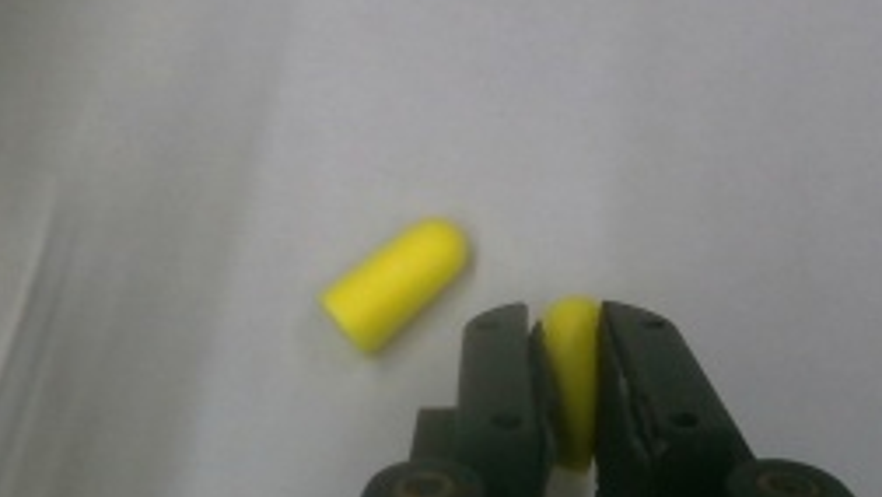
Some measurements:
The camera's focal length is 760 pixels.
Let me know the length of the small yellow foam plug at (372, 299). 24mm.
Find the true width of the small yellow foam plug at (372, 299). 12mm.
